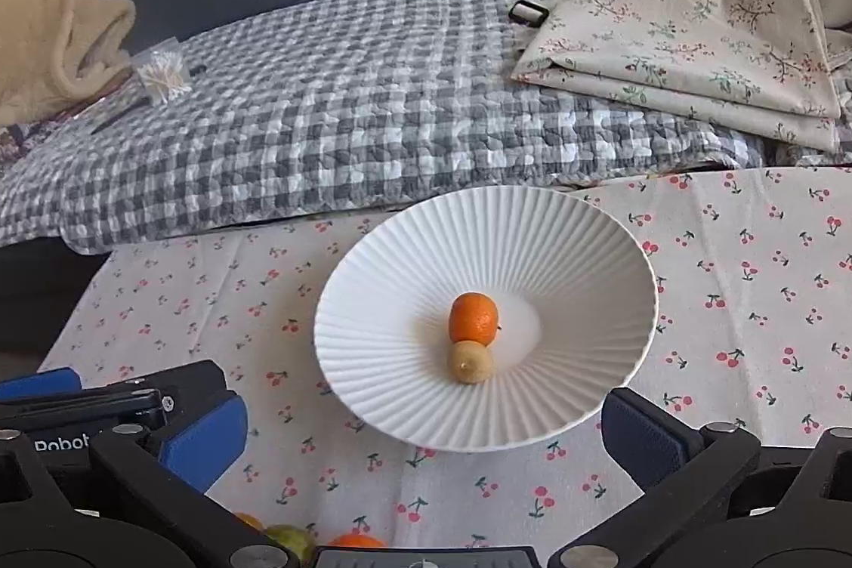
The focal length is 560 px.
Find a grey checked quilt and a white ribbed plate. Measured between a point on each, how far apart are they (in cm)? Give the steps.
Grey checked quilt: pixel (349, 130), depth ~ 51.4 cm
White ribbed plate: pixel (575, 220), depth ~ 38.4 cm
Gap in the image plane ~ 19.9 cm
Depth gap = 51.4 - 38.4 = 13.0 cm
Distance = sqrt(gap in the image plane**2 + depth gap**2) = sqrt(19.9**2 + 13.0**2) = 23.8 cm
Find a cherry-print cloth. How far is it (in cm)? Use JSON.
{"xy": [801, 310], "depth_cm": 31.8}
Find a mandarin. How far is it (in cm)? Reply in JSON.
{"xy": [474, 318], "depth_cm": 34.2}
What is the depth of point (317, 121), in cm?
53.0
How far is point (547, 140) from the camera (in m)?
0.462
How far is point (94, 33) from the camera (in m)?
0.876
